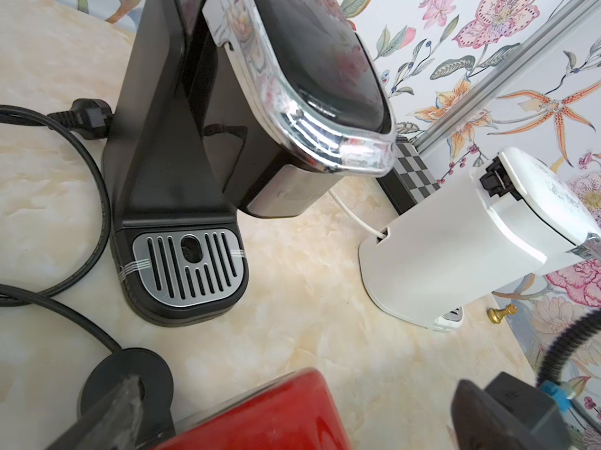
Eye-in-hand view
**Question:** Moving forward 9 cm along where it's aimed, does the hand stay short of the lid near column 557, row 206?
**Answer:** Yes

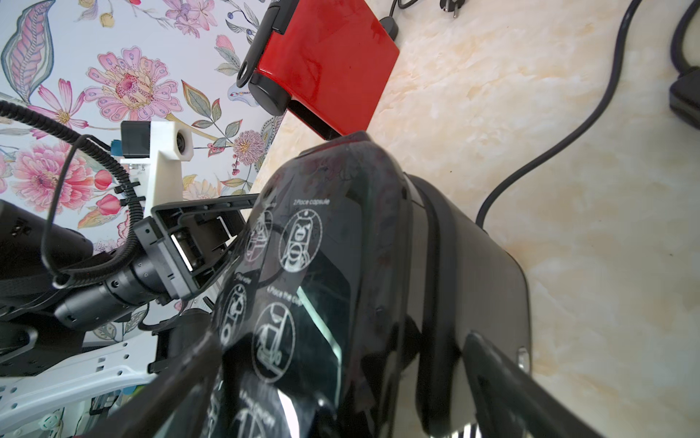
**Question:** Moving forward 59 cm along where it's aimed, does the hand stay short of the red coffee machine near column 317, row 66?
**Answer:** No

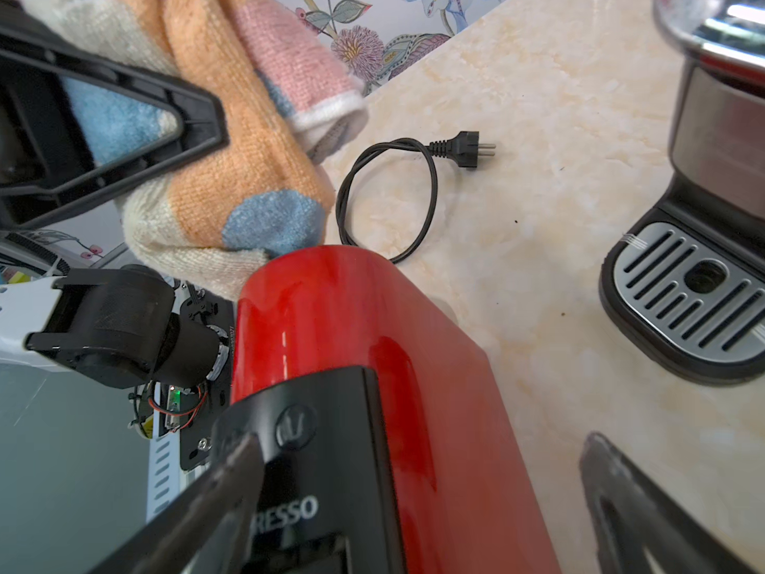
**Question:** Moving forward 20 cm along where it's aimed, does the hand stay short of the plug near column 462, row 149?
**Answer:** Yes

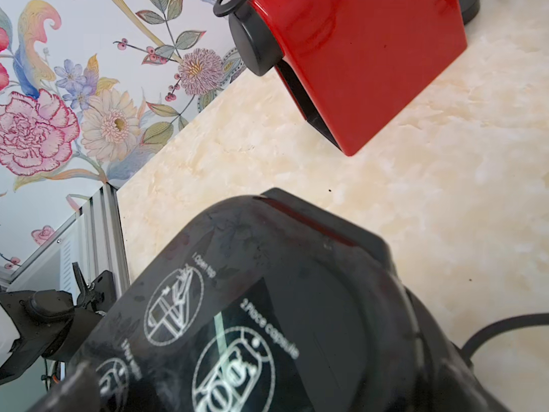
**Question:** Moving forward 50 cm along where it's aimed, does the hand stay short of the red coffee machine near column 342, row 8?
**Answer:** No

